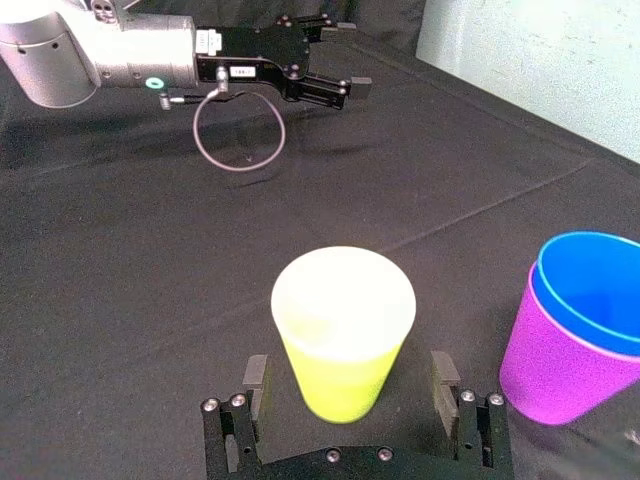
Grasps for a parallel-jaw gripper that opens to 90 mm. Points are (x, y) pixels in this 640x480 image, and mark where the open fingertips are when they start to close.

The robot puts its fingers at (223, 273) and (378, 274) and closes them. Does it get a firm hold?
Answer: No

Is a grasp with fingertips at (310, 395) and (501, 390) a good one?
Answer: No

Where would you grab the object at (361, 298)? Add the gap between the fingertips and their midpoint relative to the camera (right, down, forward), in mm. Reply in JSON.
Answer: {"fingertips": [[256, 330], [427, 341]], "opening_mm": 84, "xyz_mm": [8, 44, 194]}

